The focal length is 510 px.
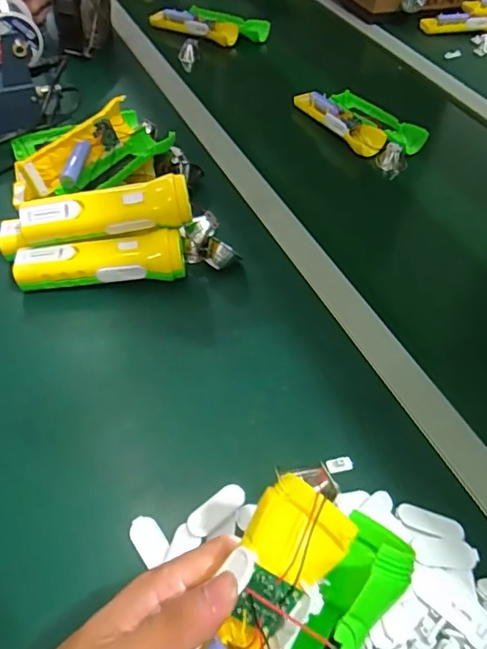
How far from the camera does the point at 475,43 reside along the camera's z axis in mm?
983

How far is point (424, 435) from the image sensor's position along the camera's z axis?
446 millimetres

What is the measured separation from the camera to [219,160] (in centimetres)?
66.2

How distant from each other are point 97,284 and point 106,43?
0.561m

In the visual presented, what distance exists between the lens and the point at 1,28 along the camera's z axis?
2.029 feet

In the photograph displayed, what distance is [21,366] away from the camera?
0.474 meters

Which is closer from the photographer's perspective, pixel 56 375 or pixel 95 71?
pixel 56 375

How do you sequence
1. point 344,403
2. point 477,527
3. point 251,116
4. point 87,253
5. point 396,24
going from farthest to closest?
point 251,116 > point 396,24 > point 87,253 > point 344,403 > point 477,527

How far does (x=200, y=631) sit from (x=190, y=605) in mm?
10

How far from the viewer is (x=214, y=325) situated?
501 millimetres

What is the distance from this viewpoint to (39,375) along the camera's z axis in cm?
47.0

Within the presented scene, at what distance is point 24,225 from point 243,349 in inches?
9.49

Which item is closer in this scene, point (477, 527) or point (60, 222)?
point (477, 527)

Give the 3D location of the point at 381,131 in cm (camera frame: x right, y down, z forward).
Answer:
(19.7, -27.7, 71.9)

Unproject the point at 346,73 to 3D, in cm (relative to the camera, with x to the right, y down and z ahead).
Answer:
(22.6, -55.0, 109.9)

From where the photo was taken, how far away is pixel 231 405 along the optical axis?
450 millimetres

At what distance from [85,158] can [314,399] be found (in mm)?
380

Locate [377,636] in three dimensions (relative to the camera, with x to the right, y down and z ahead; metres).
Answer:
(0.089, 0.206, 0.347)

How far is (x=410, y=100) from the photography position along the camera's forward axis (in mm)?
1134

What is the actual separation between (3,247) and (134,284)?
13.8 centimetres

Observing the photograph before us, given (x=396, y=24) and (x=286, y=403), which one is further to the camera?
(x=396, y=24)

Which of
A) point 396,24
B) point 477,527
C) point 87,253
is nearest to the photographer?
point 477,527

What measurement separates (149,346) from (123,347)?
24mm
